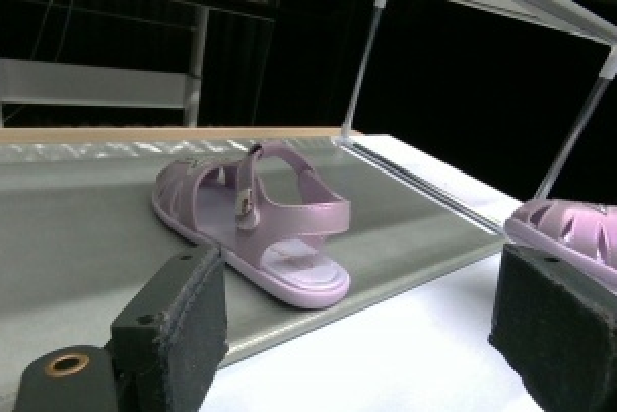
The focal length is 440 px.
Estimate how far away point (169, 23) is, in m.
1.844
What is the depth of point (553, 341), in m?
0.084
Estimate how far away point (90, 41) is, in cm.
177.0
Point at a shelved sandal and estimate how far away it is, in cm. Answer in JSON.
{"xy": [214, 203], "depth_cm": 34.2}
